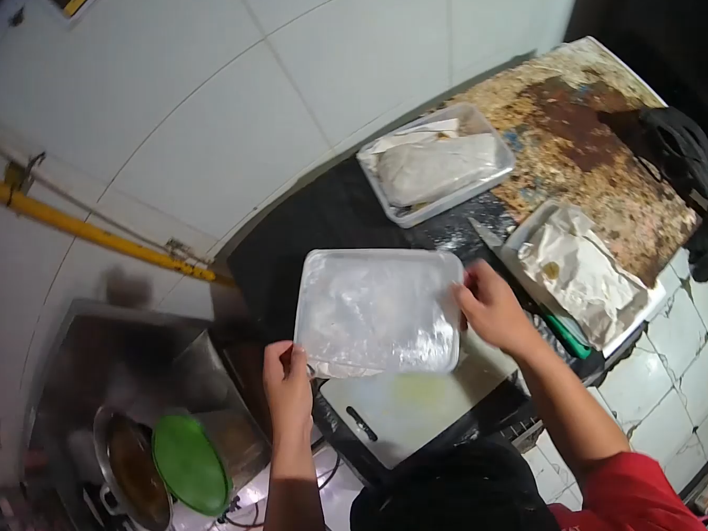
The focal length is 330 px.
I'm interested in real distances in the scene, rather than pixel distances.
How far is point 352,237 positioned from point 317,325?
204 millimetres

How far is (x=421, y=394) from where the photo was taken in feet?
1.667

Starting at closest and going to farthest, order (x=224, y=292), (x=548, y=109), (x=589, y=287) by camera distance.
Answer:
(x=589, y=287) → (x=548, y=109) → (x=224, y=292)

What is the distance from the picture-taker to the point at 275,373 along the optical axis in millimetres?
430

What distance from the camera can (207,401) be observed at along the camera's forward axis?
0.901 metres

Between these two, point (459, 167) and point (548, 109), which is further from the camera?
point (548, 109)

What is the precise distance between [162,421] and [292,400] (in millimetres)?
593

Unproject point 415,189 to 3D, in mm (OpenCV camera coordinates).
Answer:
(100, -128, 526)

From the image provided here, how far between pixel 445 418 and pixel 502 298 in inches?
9.83

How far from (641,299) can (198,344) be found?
120.7 centimetres

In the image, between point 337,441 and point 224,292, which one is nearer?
point 337,441

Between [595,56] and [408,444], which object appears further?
[595,56]

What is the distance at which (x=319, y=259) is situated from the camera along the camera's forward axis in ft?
1.654

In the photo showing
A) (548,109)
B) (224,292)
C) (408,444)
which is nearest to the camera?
(408,444)

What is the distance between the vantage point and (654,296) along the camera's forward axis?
44.1cm

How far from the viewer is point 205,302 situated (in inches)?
42.43

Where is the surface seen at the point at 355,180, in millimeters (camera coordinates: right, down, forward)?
(1, -160, 600)

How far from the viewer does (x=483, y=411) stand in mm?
471

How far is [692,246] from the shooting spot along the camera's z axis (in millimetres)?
1114

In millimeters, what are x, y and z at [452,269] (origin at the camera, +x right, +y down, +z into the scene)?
(132, 5, 427)

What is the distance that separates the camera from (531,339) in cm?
33.8

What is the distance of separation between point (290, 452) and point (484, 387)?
0.322 meters

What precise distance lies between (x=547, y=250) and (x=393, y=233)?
10.76 inches
